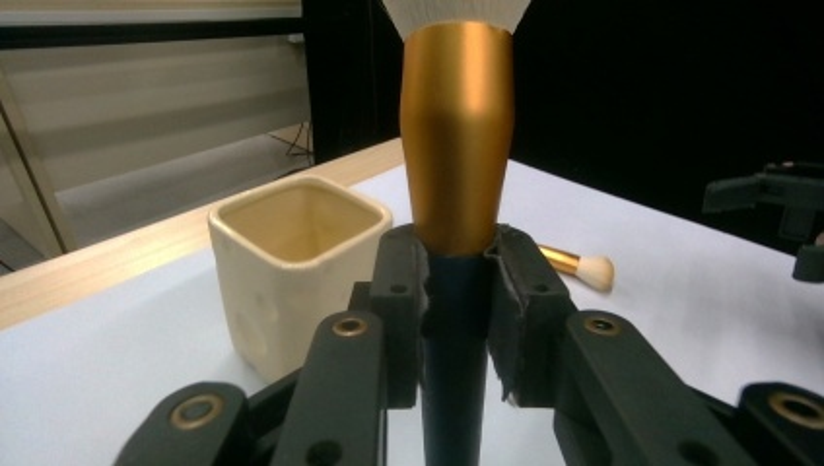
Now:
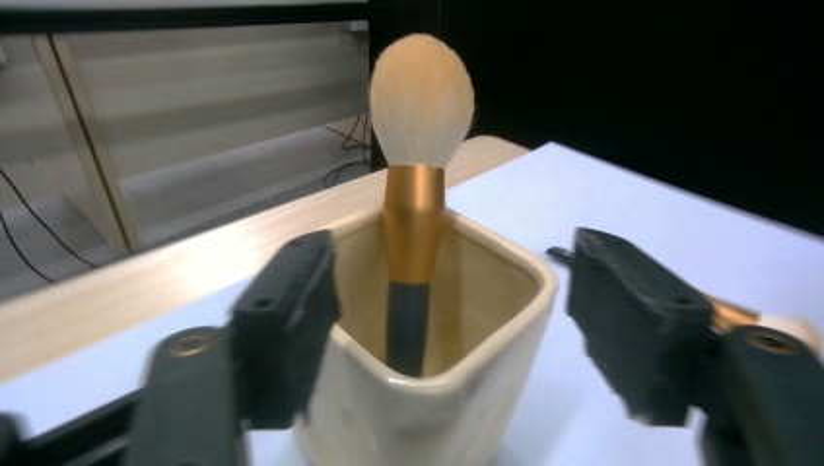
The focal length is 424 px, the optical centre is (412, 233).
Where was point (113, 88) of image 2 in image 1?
[46, 101]
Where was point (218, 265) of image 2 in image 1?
[170, 246]
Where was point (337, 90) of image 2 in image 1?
[278, 99]
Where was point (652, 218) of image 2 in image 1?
[527, 197]
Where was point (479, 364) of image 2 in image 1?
[333, 256]
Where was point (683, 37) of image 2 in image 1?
[571, 50]
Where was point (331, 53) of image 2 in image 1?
[270, 64]
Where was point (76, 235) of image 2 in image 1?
[9, 252]
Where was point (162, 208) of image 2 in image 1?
[103, 221]
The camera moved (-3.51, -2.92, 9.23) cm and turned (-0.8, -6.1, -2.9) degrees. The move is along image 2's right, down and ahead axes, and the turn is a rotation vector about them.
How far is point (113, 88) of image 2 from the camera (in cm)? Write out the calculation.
Match in image 1: (46, 101)
Lens distortion: small
Corrected for the turn = (46, 101) rotated by (0.8, 6.1, 2.9) degrees = (124, 89)
Disparity in x = 124 - 113 = 11 px
Pixels from centre = 124 - 412 = -288 px
Depth = (focal length * move right - pixels from centre * move ahead) / disparity = (424 * (-3.51) - (-288) * 9.23) / 11 = (-1488.24 - (-2658.24)) / 11 = 1170 / 11 = 106.4 cm
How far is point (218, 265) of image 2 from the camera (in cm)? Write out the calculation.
Match in image 1: (170, 246)
Lens distortion: small
Corrected for the turn = (170, 246) rotated by (0.8, 6.1, 2.9) degrees = (226, 229)
Disparity in y = 229 - 265 = -36 px
Pixels from centre = 229 - 233 = -4 px
Depth = (focal length * move down - pixels from centre * move ahead) / disparity = (424 * (-2.92) - (-4) * 9.23) / (-36) = (-1238.08 - (-36.92)) / (-36) = -1201.16 / (-36) = 33.4 cm
